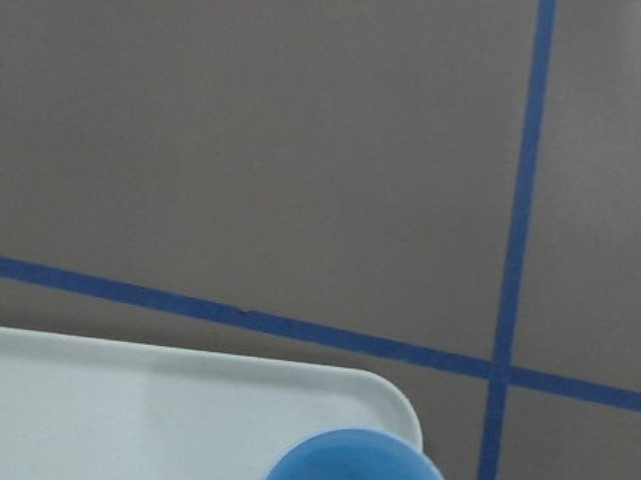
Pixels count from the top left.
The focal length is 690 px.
1. Given point <313, 401> and point <382, 82>, return the one closer to the camera.
Point <313, 401>.
2. Given point <155, 410> and point <495, 72>, return the one closer to the camera.
Point <155, 410>.
3. Along the viewing direction, how far away is point <49, 164> in centimeters?
35.2 cm.
4. Are the camera and point <280, 69> less than 15 cm apart? Return a boolean.
False
5. Give me the range from the camera to point <491, 228>. Answer in centimeters.
36.8 cm.
